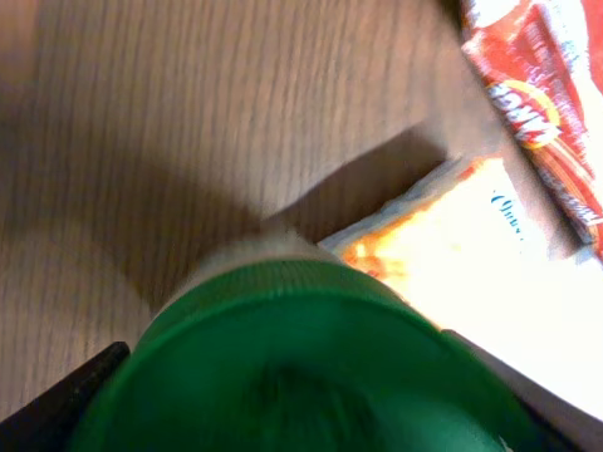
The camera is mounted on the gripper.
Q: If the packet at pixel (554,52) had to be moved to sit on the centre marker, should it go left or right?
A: left
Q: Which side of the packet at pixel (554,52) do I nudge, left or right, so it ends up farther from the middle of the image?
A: left
